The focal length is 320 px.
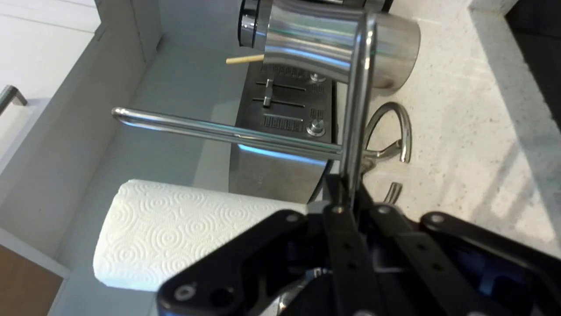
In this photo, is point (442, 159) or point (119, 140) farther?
point (119, 140)

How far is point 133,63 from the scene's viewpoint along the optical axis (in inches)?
33.47

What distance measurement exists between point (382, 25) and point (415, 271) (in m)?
0.32

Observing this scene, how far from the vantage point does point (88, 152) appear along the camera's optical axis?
69.7 centimetres

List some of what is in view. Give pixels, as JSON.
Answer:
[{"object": "handle", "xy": [361, 83]}]

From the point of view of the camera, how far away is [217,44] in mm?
1025

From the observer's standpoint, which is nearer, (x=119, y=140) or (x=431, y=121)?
(x=431, y=121)

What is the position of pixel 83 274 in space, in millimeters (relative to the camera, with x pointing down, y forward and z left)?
(235, 653, 404)

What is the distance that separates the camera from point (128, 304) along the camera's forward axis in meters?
0.64

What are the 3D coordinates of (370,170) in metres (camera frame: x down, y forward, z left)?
(0.015, 0.414, -0.112)

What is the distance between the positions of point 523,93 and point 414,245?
0.18 m

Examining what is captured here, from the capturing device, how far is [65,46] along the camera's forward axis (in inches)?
22.43

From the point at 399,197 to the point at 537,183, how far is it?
0.16m

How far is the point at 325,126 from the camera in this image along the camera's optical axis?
0.61 meters

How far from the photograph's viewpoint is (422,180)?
29.3cm

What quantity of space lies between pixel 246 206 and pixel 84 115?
1.649 feet

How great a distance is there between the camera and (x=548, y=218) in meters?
0.17

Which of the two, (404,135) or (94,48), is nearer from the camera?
(404,135)
